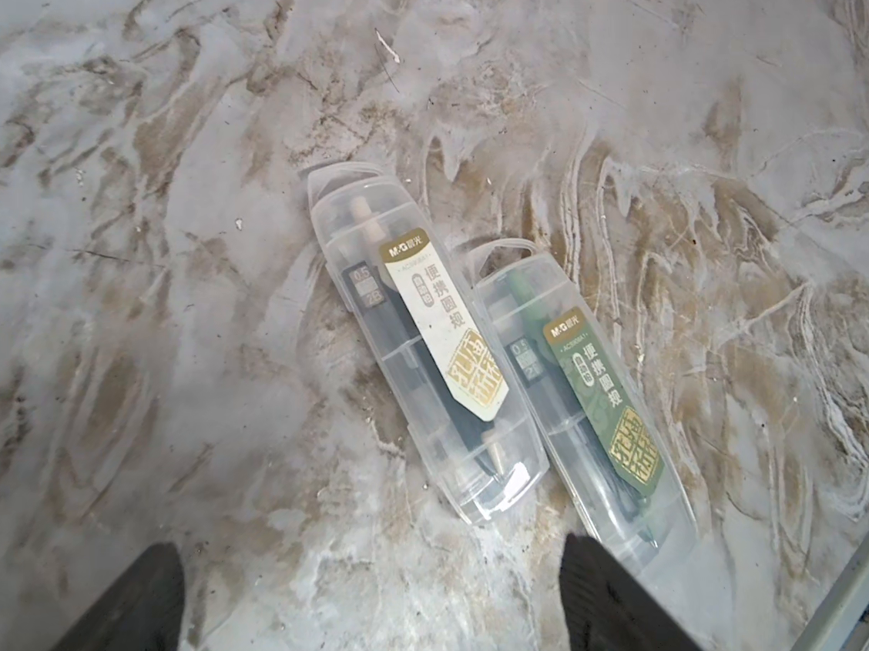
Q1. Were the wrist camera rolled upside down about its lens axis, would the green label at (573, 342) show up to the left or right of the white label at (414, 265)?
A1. left

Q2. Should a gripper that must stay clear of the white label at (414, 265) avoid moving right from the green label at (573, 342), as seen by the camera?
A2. no

